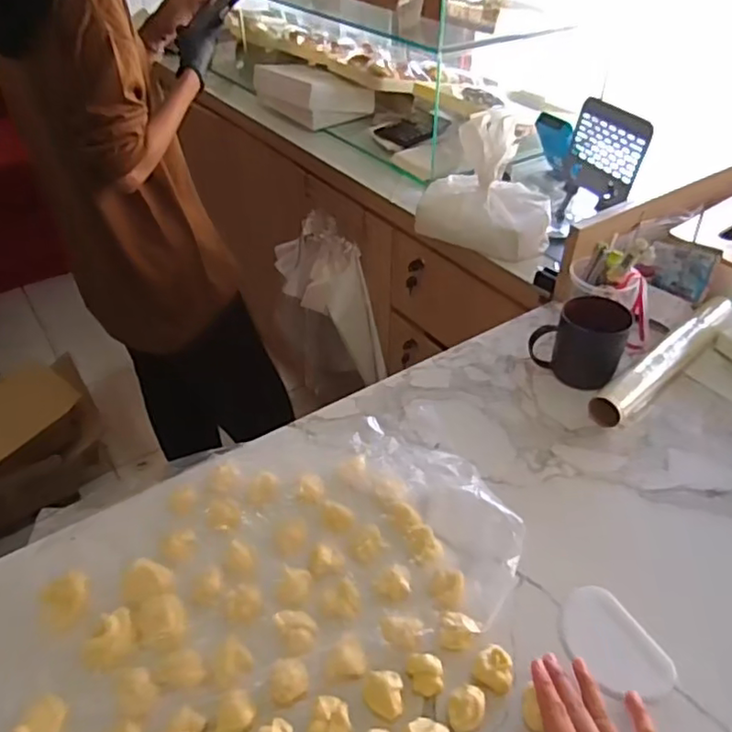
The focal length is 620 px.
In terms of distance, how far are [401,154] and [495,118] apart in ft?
0.97

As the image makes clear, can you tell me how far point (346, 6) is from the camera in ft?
7.65

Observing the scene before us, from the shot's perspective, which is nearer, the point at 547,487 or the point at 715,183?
the point at 547,487

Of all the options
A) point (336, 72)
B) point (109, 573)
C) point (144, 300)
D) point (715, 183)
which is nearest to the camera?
point (109, 573)

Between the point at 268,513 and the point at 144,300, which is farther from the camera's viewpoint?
the point at 144,300

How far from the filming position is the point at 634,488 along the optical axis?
0.66m

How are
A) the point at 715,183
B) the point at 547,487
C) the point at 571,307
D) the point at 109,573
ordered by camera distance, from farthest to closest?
the point at 715,183 > the point at 571,307 > the point at 547,487 > the point at 109,573

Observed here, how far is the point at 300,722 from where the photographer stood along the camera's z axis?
0.48m

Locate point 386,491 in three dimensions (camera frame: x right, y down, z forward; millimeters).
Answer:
(21, 126, 624)

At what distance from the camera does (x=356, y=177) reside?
1277mm

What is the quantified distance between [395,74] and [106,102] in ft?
2.39

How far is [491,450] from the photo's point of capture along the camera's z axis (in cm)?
71.2

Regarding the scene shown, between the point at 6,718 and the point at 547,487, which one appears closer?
the point at 6,718

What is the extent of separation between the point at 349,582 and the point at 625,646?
0.24 meters

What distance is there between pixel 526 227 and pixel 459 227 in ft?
0.36

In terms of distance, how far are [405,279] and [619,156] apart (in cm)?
44.0

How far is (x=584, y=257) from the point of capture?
84.6cm

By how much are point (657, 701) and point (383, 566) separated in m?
0.24

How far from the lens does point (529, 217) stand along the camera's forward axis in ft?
3.32

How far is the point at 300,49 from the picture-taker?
160.5 centimetres

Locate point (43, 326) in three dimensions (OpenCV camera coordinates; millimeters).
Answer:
(-1071, -133, 2053)

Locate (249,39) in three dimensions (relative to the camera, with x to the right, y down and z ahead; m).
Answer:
(-0.299, -0.840, 1.592)

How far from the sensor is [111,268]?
105.8 cm
